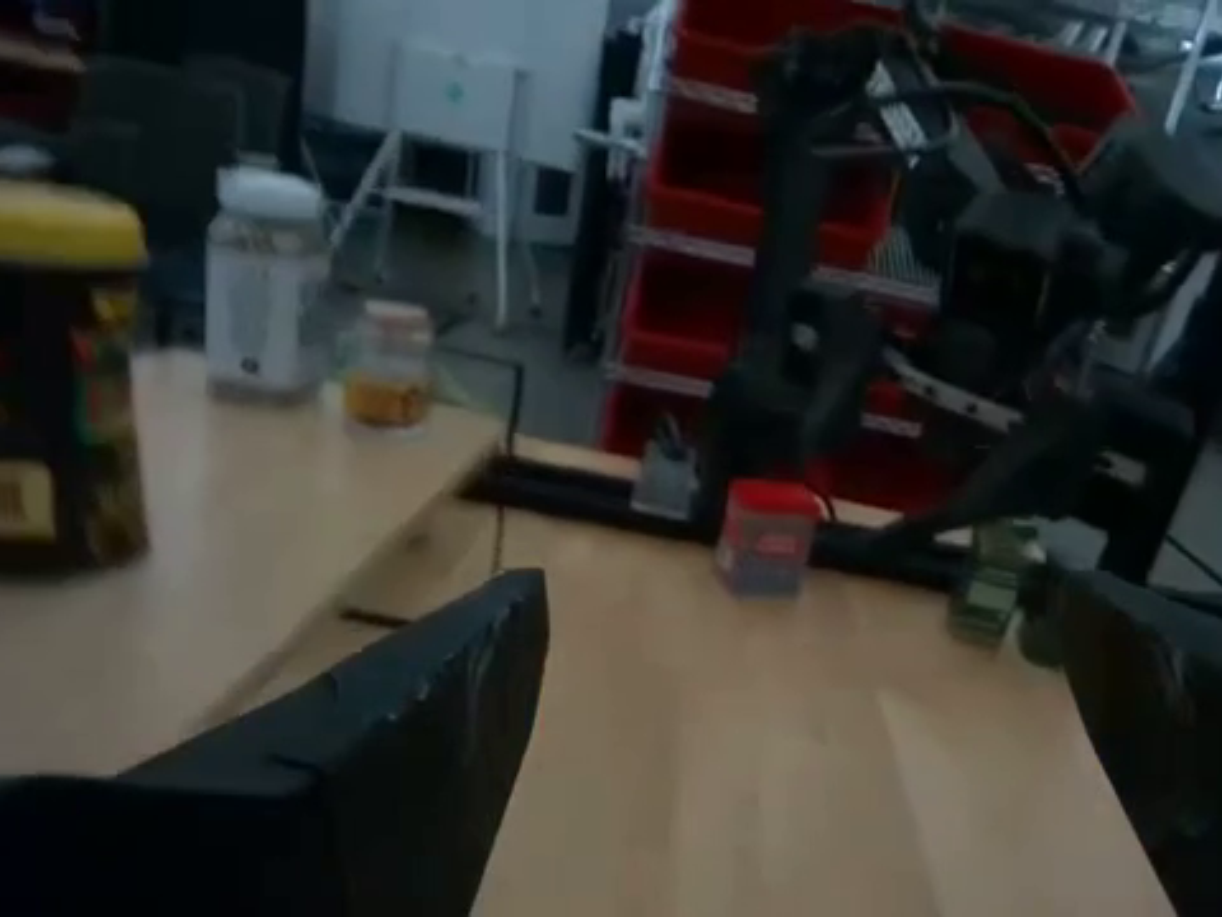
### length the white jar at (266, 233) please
10.7 cm.

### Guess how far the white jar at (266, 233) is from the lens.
38.2 cm.

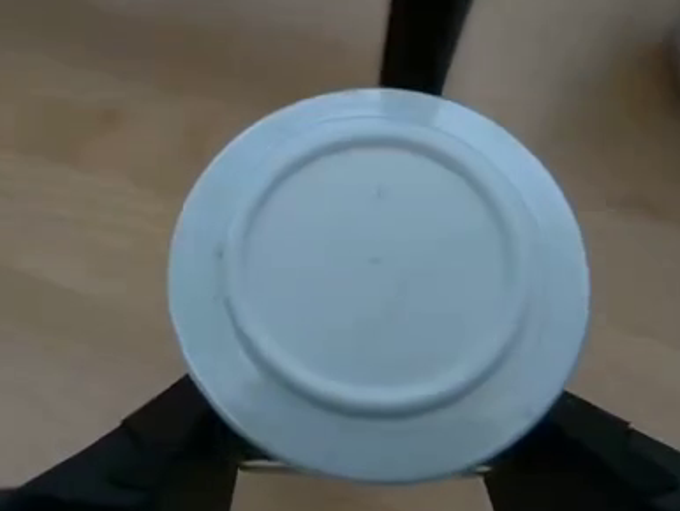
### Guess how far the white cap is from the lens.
6.6 cm.

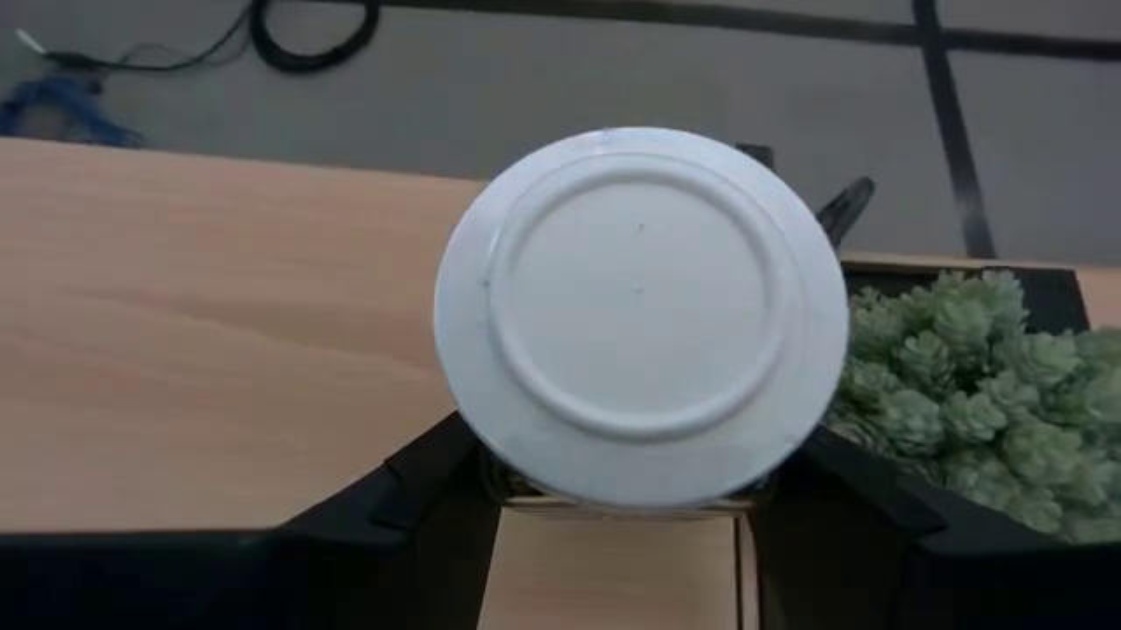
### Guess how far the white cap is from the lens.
6.1 cm.

